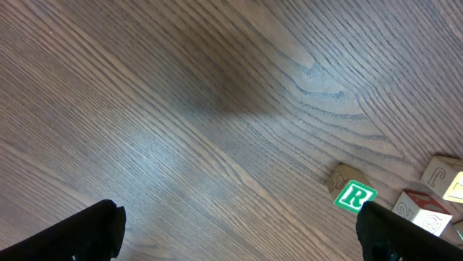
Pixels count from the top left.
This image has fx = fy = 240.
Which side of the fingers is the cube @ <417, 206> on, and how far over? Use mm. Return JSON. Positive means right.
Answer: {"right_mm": 177}
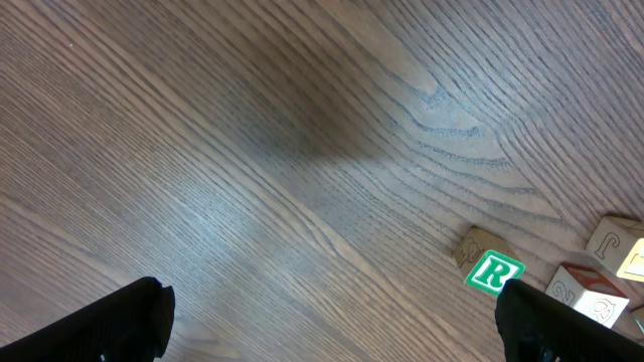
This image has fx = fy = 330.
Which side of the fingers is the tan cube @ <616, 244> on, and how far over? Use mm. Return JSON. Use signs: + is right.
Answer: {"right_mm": 192}
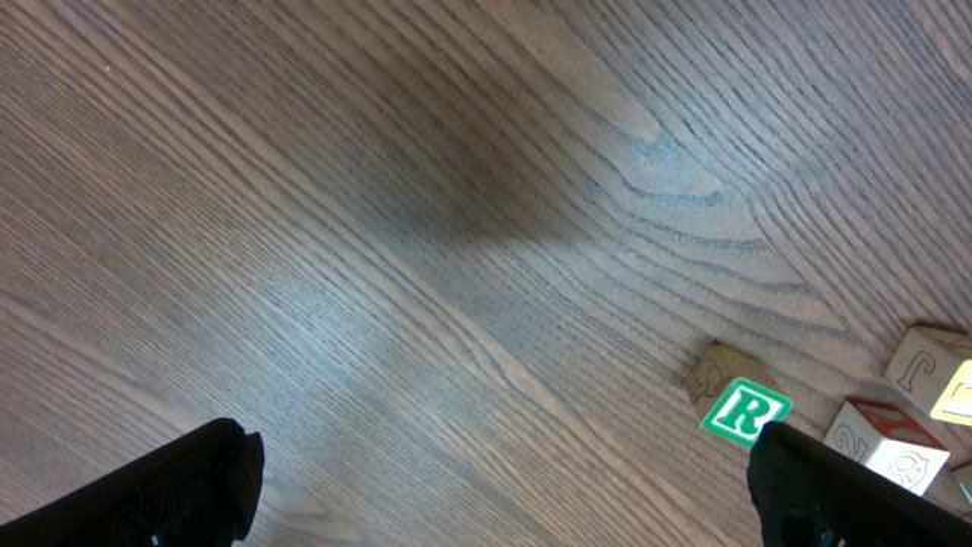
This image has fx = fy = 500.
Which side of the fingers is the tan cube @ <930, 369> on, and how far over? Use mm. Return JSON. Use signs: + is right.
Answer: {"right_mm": 192}
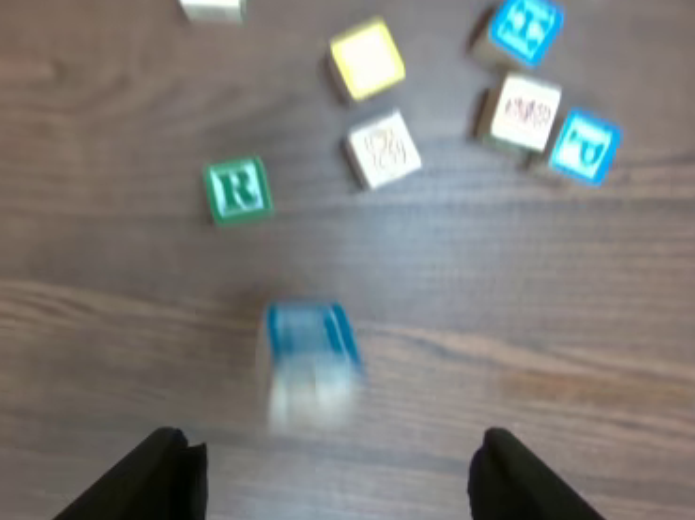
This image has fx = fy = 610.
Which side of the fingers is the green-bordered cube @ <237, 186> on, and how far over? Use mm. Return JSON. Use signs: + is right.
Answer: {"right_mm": -40}
